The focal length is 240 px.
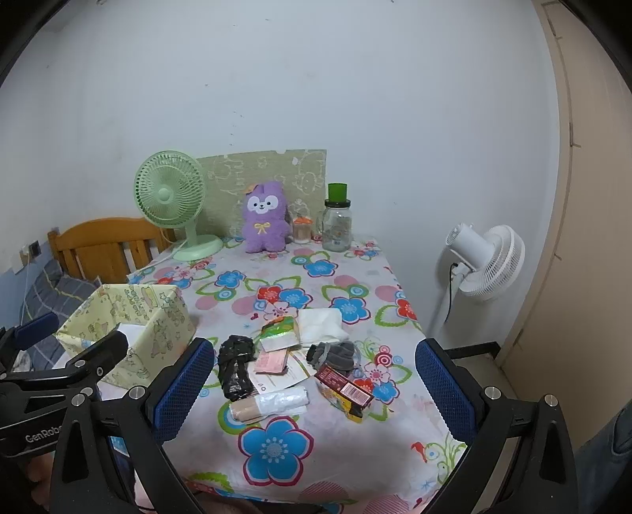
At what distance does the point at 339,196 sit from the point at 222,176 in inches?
15.63

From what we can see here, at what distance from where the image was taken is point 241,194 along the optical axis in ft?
2.449

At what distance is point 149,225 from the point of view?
0.741 metres

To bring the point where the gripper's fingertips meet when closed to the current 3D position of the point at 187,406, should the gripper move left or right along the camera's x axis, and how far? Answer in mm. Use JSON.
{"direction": "left", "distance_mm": 52}

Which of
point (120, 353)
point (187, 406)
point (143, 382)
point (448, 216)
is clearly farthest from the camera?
point (448, 216)

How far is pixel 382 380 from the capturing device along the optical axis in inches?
12.05

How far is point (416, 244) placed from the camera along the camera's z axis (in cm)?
82.5

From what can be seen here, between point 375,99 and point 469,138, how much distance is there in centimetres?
36.2

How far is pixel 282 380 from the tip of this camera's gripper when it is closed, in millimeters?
204

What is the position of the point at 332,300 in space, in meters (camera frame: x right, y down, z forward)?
(0.036, 0.058, 0.478)

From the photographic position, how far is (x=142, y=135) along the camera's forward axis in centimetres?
61.5

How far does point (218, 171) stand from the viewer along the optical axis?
2.317 feet

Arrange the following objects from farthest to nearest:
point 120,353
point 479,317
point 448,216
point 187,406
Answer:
point 479,317
point 448,216
point 120,353
point 187,406

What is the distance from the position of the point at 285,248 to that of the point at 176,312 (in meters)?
0.425

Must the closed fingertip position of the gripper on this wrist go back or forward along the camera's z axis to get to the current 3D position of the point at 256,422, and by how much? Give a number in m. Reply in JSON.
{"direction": "forward", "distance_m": 0.119}

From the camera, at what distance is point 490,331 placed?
1.060 m

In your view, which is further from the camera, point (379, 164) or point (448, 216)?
point (448, 216)

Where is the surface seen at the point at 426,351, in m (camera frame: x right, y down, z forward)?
(0.052, 0.038, 0.101)

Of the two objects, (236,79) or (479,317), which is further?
(479,317)

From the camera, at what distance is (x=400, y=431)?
0.232 meters

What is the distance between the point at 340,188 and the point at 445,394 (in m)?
0.596

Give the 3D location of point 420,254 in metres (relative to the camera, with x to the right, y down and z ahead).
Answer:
(0.392, -0.062, 0.841)

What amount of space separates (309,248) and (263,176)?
27.8 centimetres

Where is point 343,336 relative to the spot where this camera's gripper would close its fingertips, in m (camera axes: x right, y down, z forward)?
(0.042, 0.061, 0.226)

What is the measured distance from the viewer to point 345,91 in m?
0.587

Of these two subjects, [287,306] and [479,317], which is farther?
[479,317]

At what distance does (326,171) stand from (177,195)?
0.444 metres
